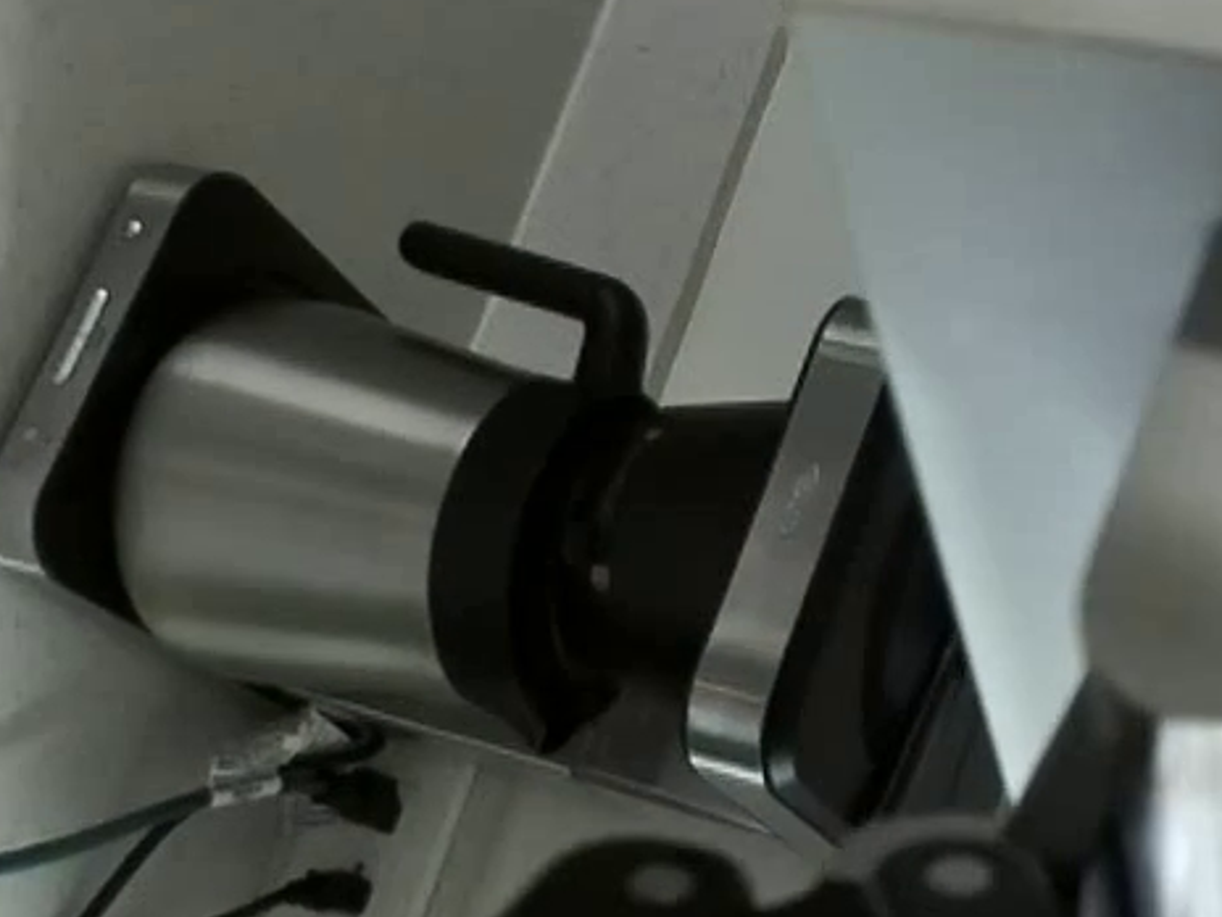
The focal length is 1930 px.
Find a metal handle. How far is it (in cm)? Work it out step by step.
Location: (535, 280)
Endpoints: (456, 230), (646, 368)
Size in the image = √((646 - 456)² + (368 - 230)²) = 235 px
Real size ≈ 9.4 cm
Depth = focal length × real size / size in the image = 1930 × 9.4 / 235 = 77.2 cm
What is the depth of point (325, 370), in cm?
74.1
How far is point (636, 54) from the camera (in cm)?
109.1
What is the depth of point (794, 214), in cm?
105.8
